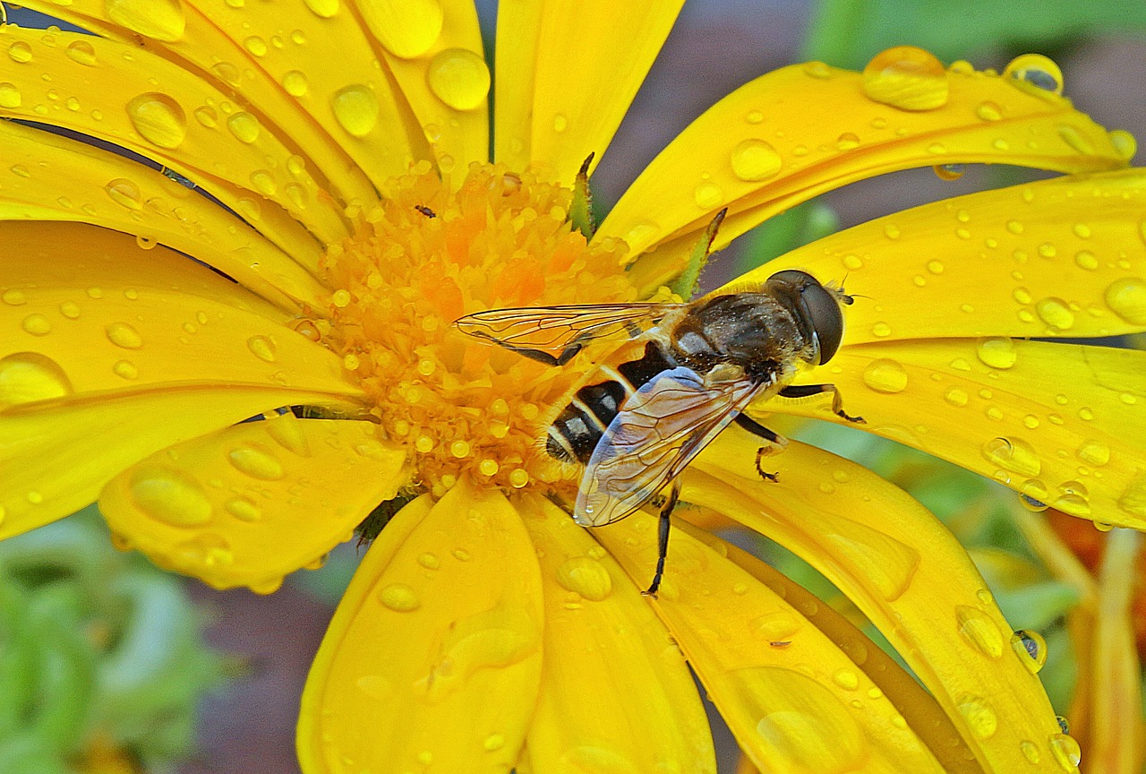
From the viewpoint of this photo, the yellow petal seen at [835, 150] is 2.9 in away.
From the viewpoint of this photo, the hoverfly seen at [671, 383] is 2.6 in away.
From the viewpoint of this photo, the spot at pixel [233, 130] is 2.8 in away.
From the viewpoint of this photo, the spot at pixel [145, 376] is 2.3 in away.
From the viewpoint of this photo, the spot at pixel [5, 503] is 2.1 in away.
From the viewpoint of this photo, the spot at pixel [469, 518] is 2.5 in away.
